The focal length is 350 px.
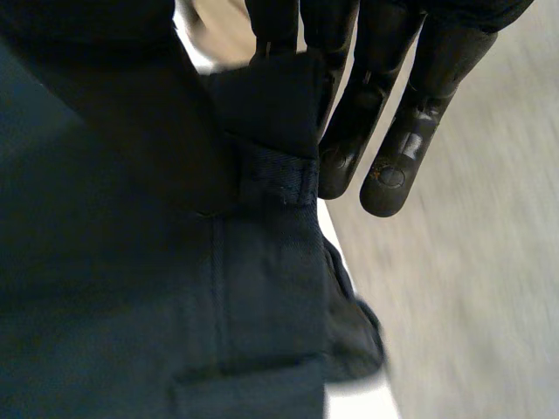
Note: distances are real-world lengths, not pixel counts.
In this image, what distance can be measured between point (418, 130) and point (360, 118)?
0.89 inches

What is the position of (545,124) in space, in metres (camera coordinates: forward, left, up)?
(0.519, -0.410, 0.126)

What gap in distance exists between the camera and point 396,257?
605mm

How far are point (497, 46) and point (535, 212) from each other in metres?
0.282

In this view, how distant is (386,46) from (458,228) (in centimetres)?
51.7

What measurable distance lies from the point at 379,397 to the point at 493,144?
0.437m

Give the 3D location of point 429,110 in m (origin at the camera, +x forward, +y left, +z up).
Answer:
(0.126, -0.056, 0.035)

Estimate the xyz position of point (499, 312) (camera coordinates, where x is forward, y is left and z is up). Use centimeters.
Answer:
(51.8, -33.9, -16.0)

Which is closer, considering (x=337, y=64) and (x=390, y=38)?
(x=390, y=38)

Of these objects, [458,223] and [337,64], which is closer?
[337,64]

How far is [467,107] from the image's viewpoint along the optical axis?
1.896 feet

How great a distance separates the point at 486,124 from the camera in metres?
0.560

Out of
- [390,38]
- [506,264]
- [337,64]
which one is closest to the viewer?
[390,38]

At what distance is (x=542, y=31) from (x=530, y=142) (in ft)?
0.588

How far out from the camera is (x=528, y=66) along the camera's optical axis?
0.541 m

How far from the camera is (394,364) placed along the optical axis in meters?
0.583

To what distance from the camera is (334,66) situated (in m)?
0.145

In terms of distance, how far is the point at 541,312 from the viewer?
0.493 meters

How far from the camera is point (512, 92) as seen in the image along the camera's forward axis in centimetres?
54.7

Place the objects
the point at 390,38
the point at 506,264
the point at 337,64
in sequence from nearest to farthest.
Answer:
1. the point at 390,38
2. the point at 337,64
3. the point at 506,264

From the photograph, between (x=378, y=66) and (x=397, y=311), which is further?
(x=397, y=311)

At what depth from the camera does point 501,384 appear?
50.5 cm

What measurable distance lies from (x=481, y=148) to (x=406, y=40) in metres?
0.525
